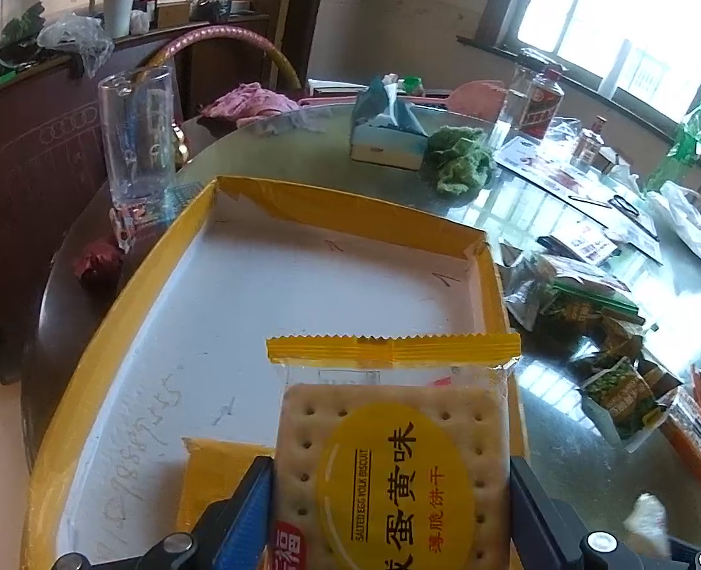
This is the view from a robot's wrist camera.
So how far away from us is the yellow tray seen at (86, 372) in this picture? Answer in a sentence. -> In camera coordinates, the yellow tray seen at (86, 372) has a depth of 0.173 m.
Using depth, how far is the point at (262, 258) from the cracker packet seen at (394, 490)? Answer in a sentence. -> The straight-line distance between the point at (262, 258) and the cracker packet seen at (394, 490) is 0.236 m.
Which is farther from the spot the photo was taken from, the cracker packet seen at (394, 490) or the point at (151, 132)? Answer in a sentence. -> Ranking the cracker packet seen at (394, 490) and the point at (151, 132) by depth, the farther comes out as the point at (151, 132).
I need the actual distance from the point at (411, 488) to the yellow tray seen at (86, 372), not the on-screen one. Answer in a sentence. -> The estimated distance from the yellow tray seen at (86, 372) to the point at (411, 488) is 0.172 m.
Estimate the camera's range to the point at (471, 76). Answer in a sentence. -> The estimated depth of the point at (471, 76) from the camera is 1.540 m.
